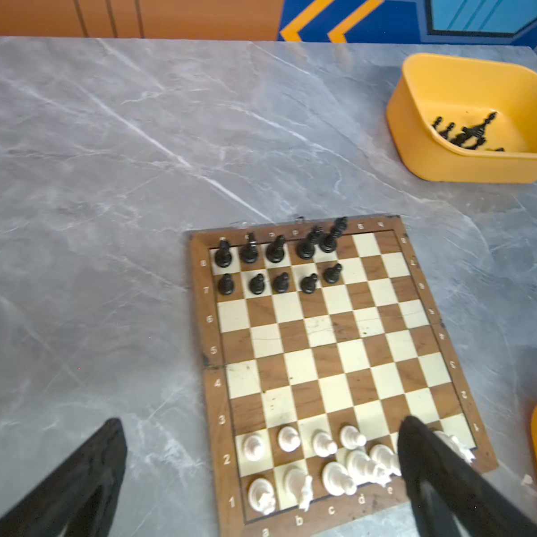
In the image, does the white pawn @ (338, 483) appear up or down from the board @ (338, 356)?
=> down
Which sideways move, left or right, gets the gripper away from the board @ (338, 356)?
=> left
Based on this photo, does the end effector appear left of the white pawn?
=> yes
